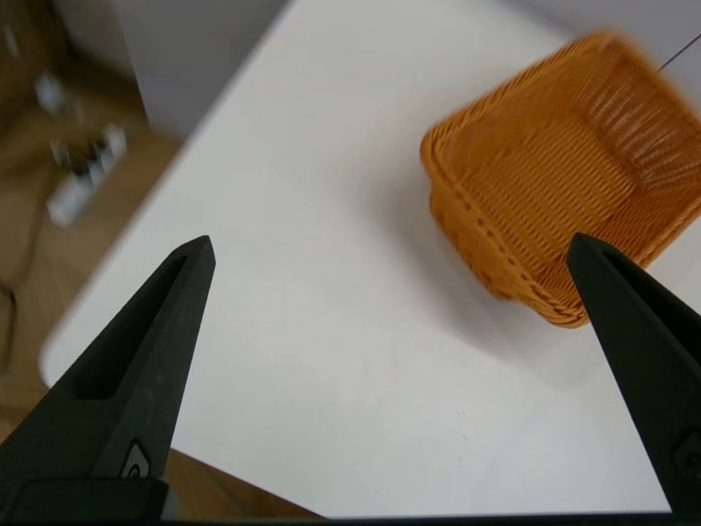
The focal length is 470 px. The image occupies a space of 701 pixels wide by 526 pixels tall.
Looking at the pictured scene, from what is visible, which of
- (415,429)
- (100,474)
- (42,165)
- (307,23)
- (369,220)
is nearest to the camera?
(100,474)

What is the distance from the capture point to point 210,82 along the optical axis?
37.54 inches

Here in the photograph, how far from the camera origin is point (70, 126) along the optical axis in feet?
3.658

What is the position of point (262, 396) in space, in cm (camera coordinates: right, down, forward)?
(-6.7, 10.3, 36.3)

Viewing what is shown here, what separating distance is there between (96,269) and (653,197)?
103.3cm

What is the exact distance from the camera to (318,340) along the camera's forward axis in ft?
1.269

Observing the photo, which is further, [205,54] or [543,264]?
[205,54]

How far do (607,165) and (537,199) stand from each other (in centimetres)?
11.0

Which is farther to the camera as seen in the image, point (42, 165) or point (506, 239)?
point (42, 165)

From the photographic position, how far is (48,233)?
103.5 cm

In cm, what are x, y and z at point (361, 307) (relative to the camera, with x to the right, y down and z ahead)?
(0.9, 3.8, 40.4)

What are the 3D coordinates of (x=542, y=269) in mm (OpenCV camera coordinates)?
(186, 6, 451)

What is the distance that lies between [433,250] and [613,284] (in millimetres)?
341

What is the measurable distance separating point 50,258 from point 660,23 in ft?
3.761

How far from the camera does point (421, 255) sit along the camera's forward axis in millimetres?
435

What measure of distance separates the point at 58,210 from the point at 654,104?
112.4 cm

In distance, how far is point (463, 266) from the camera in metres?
0.442

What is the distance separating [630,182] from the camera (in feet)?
1.686

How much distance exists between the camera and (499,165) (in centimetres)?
48.1

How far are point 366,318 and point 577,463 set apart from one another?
0.746ft

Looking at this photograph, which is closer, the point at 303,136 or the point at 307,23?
the point at 303,136

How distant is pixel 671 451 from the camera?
80mm

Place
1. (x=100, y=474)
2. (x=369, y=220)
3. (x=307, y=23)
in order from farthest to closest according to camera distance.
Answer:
(x=307, y=23) → (x=369, y=220) → (x=100, y=474)
